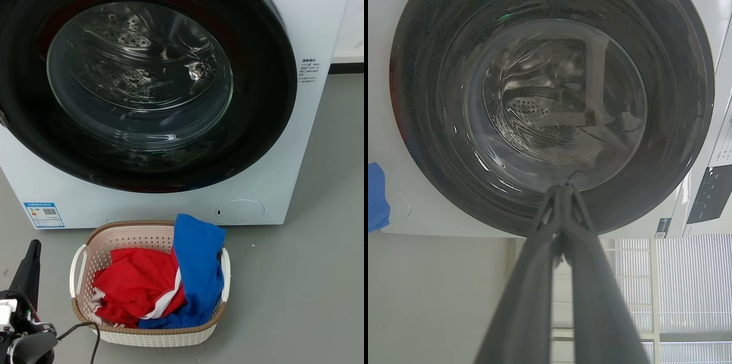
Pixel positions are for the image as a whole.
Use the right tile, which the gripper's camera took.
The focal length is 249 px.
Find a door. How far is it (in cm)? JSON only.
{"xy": [686, 101], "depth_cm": 36.6}
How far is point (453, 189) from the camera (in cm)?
45.3
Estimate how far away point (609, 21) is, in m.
0.329
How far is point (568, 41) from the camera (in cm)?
38.3
